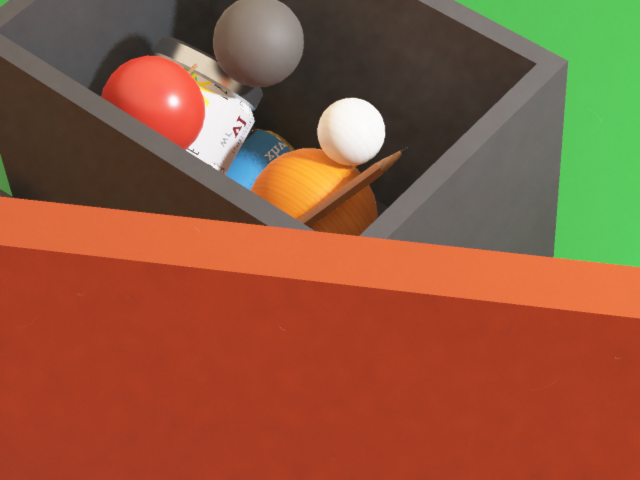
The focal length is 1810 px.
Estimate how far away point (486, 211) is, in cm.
106.5
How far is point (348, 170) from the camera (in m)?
1.112
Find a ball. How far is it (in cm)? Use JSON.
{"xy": [351, 131], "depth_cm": 108.6}
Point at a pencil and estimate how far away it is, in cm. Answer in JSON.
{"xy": [349, 190], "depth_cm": 108.4}
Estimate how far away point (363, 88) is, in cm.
119.3
